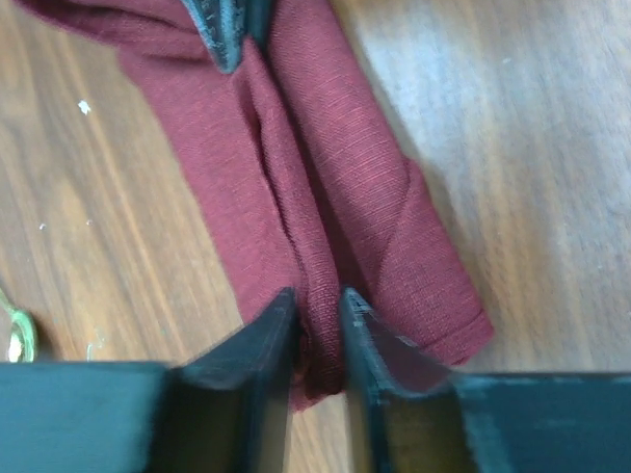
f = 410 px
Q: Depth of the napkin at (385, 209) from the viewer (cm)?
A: 15.2 centimetres
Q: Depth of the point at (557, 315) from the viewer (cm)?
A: 14.7 centimetres
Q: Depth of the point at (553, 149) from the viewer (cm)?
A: 14.1 centimetres
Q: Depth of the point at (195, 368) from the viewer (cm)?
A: 7.6 centimetres
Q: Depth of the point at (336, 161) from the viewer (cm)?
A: 15.9 centimetres
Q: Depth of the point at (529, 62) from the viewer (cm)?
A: 14.1 centimetres
